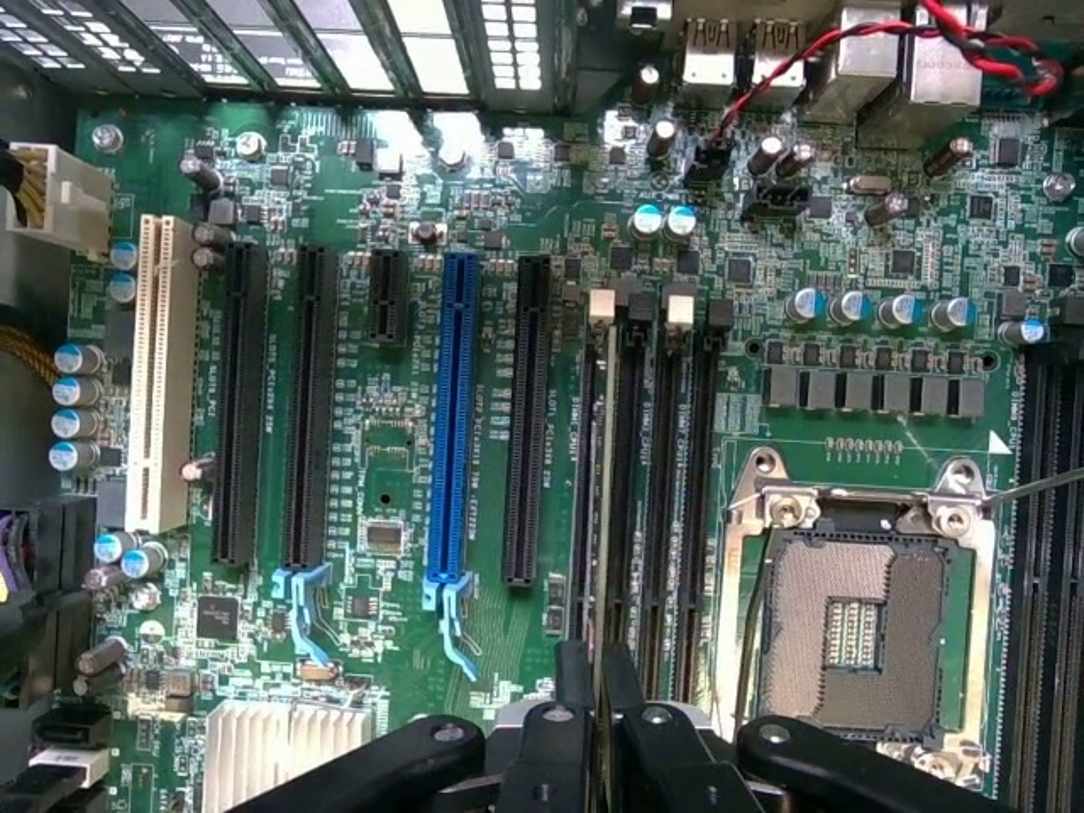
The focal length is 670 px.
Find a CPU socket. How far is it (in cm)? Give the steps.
Position in the image: (856, 617)
Opposite edges: (761, 621), (938, 639)
Apparent size = sqrt((938 - 761)**2 + (639 - 621)**2) = 178 px
True size ~ 5.1 cm
Distance from the camera = focal length * true size / apparent size = 670 * 5.1 / 178 = 19.2 cm
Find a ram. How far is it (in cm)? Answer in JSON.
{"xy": [598, 510], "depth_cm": 18.9}
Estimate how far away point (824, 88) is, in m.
0.170
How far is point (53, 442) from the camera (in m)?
0.191
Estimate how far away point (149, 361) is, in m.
0.180
